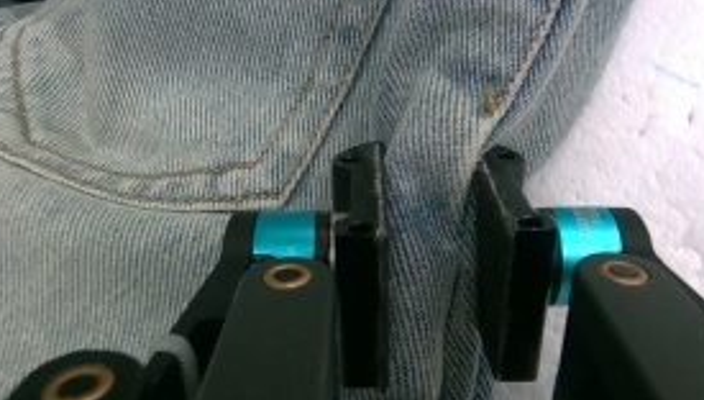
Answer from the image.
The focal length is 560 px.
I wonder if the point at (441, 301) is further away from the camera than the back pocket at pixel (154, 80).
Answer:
No.
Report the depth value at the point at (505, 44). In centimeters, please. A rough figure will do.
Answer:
It's about 10 cm away.
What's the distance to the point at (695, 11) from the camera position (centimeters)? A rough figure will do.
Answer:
It's about 13 cm away.
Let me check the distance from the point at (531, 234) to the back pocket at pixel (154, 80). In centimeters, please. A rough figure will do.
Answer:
I get 9 cm.
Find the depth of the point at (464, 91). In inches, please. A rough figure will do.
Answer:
It's 4 in away.
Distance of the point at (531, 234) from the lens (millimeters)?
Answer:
Somewhere near 77 mm.
